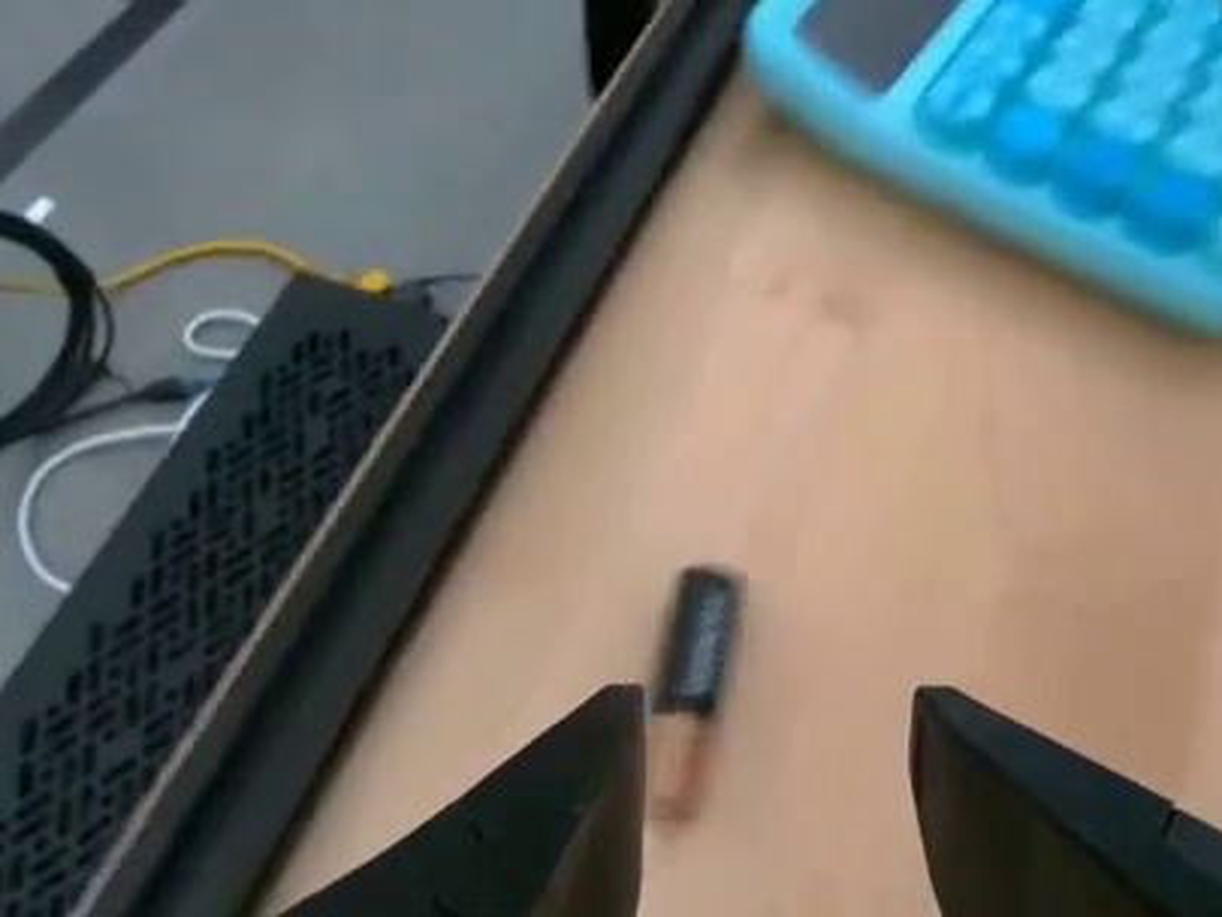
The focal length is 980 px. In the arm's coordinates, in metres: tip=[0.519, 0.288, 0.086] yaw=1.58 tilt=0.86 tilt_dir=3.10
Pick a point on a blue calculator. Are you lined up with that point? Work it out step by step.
Blue calculator: at (1126, 131)
Going straight down, the gripper lands at: (738, 879)
Offset right in the picture: about 0.101 m
Offset up in the picture: about 0.177 m
Picture right, in the arm's axes = (cos(yaw), sin(yaw)) = (cos(1.58), sin(1.58)) = (-0.009, 1.000)
Picture up, in the arm's axes = (-sin(yaw), cos(yaw)) = (-1.000, -0.009)
Move = offset right * picture right + offset up * picture up = 0.101 * (-0.009, 1.000) + 0.177 * (-1.000, -0.009) = (-0.178, 0.099) m
Goal = tip + move = (0.519, 0.288) + (-0.178, 0.099) = (0.341, 0.387) m
Length of the move = sqrt((-0.178)^2 + 0.099^2) = 0.204 m
Lined up (within 0.02 m)? 0.204 >= 0.02, so no
